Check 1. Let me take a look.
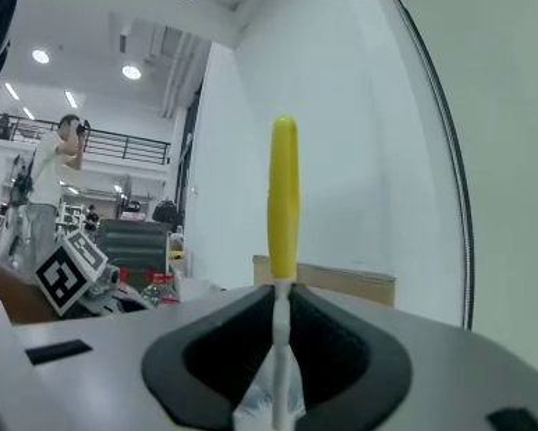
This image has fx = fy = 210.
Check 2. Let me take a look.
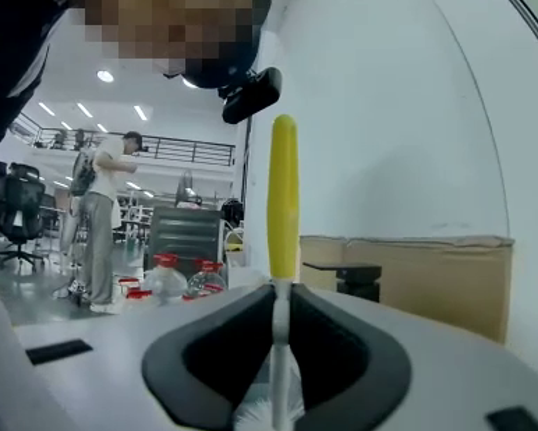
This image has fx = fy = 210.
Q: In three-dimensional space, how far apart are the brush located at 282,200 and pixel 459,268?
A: 9 inches.
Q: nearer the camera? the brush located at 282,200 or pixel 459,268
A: The brush located at 282,200.
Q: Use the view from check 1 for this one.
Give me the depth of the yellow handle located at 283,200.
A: 4 inches.
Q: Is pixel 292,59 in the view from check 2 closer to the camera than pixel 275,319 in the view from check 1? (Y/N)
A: N.
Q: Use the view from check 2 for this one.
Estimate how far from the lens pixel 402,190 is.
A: 13 inches.
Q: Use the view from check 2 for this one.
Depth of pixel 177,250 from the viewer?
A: 53 inches.
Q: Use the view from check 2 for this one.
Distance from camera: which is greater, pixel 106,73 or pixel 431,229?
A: Pixel 106,73.
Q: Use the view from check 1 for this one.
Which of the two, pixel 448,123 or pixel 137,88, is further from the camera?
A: Pixel 137,88.
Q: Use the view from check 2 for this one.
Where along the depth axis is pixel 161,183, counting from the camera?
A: 239 inches.
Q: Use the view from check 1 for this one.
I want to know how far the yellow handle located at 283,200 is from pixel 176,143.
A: 244 inches.
